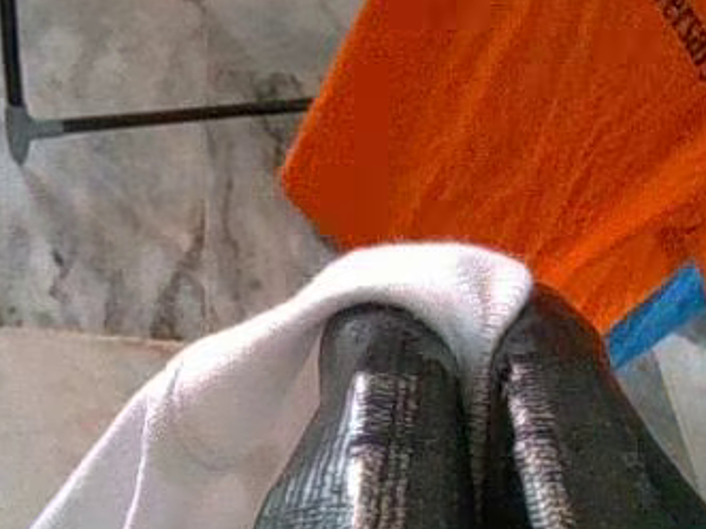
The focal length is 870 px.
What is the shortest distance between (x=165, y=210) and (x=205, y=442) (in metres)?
0.929

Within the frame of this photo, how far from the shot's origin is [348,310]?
3.52 inches

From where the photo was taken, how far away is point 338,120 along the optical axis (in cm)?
90.6

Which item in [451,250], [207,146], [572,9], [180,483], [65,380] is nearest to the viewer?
[451,250]

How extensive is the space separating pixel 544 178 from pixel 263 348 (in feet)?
2.005

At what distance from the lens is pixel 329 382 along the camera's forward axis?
0.082m

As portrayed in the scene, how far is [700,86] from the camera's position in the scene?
552 millimetres

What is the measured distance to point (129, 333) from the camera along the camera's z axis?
907mm

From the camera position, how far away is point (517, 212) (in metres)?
0.723

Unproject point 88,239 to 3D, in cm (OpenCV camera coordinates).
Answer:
(-28.5, -2.6, 95.4)

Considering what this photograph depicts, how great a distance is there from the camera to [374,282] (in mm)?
87

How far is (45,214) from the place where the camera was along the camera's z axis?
0.953 metres

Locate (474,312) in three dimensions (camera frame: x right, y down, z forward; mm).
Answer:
(12, 5, 82)

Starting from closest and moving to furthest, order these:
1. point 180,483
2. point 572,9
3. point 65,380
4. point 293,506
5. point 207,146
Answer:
point 293,506, point 180,483, point 572,9, point 65,380, point 207,146

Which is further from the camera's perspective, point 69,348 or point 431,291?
point 69,348

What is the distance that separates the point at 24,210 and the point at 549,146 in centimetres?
57.5

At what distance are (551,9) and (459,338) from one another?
2.043 ft

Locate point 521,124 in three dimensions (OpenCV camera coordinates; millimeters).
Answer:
(138, -114, 705)

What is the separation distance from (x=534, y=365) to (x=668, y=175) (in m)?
0.539

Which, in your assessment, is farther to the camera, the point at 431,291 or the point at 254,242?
the point at 254,242

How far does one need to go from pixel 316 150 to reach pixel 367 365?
2.861ft

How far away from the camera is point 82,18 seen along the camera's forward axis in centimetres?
114.3

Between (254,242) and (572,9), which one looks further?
(254,242)
